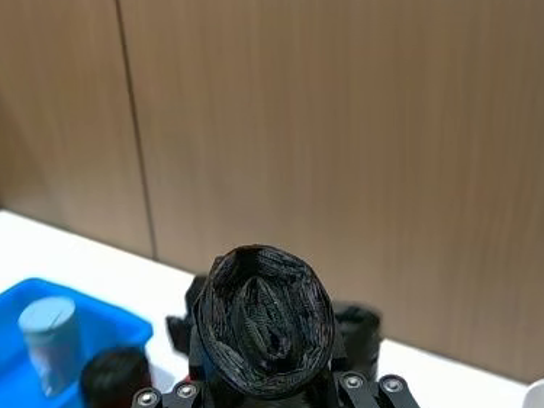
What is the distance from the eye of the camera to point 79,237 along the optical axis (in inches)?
32.13

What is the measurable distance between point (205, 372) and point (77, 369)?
1.447ft

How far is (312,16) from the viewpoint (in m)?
0.486

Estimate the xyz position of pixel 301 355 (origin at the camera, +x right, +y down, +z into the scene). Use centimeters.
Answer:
(0.7, 3.6, 14.2)

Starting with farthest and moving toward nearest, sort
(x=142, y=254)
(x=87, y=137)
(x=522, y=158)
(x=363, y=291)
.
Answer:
1. (x=142, y=254)
2. (x=87, y=137)
3. (x=363, y=291)
4. (x=522, y=158)

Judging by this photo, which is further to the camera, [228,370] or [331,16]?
[331,16]

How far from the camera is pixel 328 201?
566mm

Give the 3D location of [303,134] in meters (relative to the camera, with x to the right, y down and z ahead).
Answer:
(0.030, -0.067, 0.546)

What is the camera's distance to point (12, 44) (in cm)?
71.1

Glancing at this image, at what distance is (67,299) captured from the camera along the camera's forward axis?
0.530 m

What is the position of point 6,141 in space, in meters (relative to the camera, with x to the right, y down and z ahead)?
(-0.386, -0.091, 0.811)

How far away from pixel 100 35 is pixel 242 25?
7.67 inches

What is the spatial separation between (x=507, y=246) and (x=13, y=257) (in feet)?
2.031

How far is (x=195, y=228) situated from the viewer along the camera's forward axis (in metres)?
0.684

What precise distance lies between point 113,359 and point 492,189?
0.322 m

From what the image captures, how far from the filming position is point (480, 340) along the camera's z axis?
0.550 meters

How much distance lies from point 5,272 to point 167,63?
0.370 m

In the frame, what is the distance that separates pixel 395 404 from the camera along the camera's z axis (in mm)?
139

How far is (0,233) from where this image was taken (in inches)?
32.83

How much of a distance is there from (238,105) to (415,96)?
0.599ft

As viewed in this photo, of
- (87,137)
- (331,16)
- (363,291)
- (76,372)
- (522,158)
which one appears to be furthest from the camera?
(87,137)

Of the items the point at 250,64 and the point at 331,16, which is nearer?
the point at 331,16

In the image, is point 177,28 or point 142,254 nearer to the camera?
point 177,28
